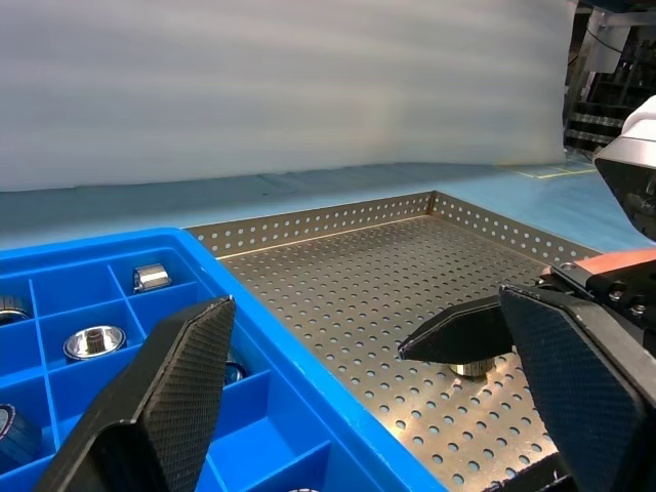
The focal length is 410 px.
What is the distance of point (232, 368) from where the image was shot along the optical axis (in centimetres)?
23.5

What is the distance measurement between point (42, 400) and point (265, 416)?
4.62 inches

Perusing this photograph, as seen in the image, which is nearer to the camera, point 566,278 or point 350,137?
point 566,278

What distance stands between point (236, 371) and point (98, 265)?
154mm

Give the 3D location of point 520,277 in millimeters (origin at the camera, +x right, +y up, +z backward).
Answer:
(218, -31, -460)

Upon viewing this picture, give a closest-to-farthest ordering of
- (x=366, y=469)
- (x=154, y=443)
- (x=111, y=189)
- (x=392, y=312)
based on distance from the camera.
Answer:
1. (x=154, y=443)
2. (x=366, y=469)
3. (x=392, y=312)
4. (x=111, y=189)

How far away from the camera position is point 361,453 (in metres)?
0.17

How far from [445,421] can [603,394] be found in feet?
0.70

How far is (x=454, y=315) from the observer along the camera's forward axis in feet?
0.57

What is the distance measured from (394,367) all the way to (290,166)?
1.745 ft

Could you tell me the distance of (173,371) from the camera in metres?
0.07

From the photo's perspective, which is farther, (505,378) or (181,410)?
(505,378)

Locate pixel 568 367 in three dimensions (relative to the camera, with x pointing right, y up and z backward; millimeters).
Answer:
(44, -22, -74)

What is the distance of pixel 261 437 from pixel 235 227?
0.25 metres

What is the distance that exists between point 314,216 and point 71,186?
1.163 feet

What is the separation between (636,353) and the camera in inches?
2.71

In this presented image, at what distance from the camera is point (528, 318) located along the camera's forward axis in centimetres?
8.9

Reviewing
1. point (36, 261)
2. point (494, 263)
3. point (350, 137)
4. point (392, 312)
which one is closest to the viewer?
point (36, 261)

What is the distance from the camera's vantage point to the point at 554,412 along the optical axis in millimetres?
80

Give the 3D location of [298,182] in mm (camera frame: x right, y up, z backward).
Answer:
(-53, 117, -704)

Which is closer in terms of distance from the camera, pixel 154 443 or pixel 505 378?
pixel 154 443

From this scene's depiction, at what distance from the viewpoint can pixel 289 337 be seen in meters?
0.23

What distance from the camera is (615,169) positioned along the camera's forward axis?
0.14 m
